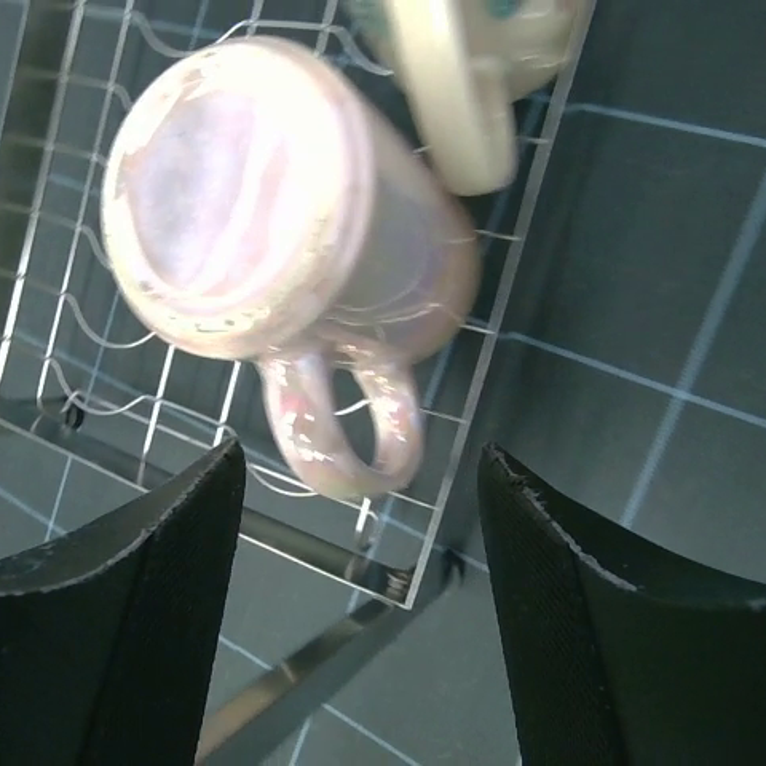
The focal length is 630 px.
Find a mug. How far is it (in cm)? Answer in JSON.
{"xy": [281, 235], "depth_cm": 15.3}
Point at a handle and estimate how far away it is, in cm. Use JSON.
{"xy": [310, 438], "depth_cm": 17.6}
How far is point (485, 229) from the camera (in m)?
0.30
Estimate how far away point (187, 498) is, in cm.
10.7
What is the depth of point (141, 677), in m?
0.08
